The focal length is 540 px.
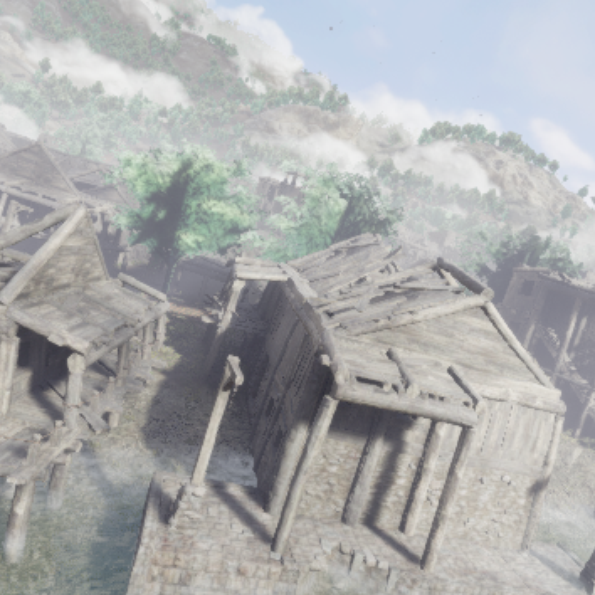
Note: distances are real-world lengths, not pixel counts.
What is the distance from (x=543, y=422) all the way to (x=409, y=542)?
20.8 ft

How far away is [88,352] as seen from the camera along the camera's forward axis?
17048 millimetres

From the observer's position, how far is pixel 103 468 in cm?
1934

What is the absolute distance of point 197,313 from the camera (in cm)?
3980

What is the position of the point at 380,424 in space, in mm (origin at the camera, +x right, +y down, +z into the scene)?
(2742, 4070, 17112)

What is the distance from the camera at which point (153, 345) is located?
92.6ft

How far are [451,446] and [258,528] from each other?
6916 millimetres

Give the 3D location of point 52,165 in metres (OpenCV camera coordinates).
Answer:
(-18.95, -10.41, 44.57)

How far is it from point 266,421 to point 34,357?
812cm

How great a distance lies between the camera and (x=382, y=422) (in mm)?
17089

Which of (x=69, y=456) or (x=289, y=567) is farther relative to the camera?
(x=69, y=456)

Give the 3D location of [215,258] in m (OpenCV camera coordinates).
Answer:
(-6.98, -3.52, 48.98)

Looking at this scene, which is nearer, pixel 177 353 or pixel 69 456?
pixel 69 456

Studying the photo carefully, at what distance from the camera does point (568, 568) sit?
61.1ft

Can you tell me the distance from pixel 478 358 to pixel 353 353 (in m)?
4.73

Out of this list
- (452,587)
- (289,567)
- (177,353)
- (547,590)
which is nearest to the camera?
(289,567)

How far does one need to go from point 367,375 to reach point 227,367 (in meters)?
3.85

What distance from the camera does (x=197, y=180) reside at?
36529mm

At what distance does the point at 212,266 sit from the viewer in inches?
1752

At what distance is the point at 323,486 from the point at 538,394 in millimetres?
8195

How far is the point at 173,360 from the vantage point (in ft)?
89.2

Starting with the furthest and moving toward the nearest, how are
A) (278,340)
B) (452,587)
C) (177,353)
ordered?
(177,353), (278,340), (452,587)
